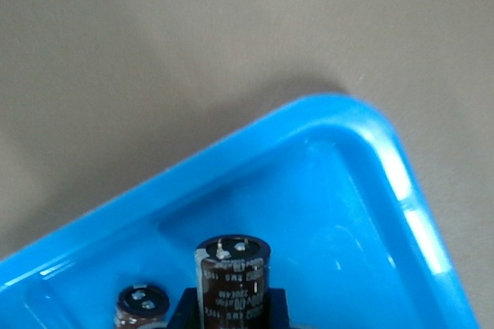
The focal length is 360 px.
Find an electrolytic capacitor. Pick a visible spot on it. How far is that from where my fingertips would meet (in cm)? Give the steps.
Where the fingertips would meet: pixel (234, 321), depth: about 16.4 cm
Electrolytic capacitor: pixel (231, 299), depth: about 13.6 cm
Forward = object depth - fingertip depth = 13.6 - 16.4 = -2.8 cm
Right of the fingertips: about 0.1 cm
Down from the fingertips: about -1.9 cm
Total distance = sqrt(forward^2 + right^2 + down^2) = sqrt((-2.8)^2 + 0.1^2 + (-1.9)^2) = 3.4 cm
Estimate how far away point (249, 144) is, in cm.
15.4
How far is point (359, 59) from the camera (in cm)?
17.3
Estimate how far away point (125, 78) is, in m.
0.18
